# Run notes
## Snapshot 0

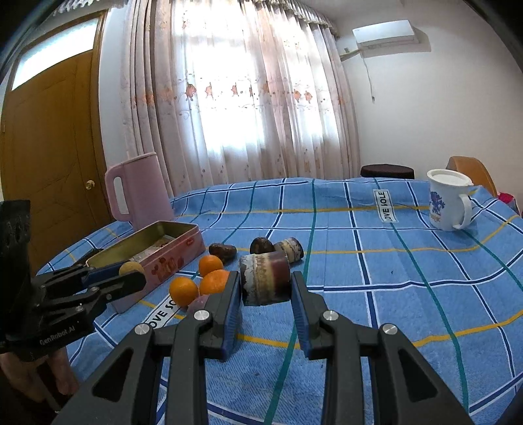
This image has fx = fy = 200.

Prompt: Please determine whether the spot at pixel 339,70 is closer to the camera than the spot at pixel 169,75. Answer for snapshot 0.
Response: no

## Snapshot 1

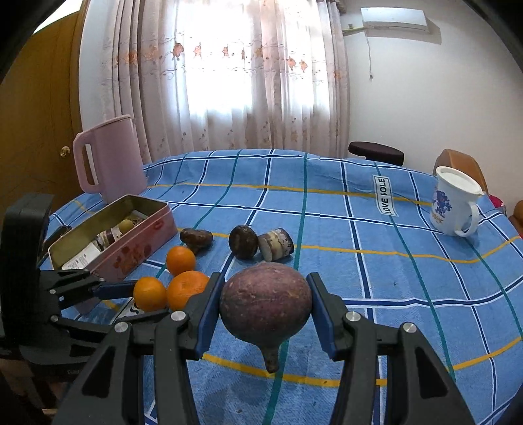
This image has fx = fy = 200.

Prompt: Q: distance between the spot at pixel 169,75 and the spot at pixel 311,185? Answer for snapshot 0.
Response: 46.1 inches

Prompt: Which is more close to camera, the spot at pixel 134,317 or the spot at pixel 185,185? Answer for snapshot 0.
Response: the spot at pixel 134,317

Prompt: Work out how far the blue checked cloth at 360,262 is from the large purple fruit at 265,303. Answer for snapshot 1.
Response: 6.7 inches

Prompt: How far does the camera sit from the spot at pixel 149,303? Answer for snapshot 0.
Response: 8.8 inches

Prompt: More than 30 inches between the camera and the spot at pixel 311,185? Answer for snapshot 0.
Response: no

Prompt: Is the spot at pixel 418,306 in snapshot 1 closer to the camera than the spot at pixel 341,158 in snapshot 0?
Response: yes

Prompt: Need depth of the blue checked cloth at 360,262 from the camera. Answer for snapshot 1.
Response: 8.3 inches

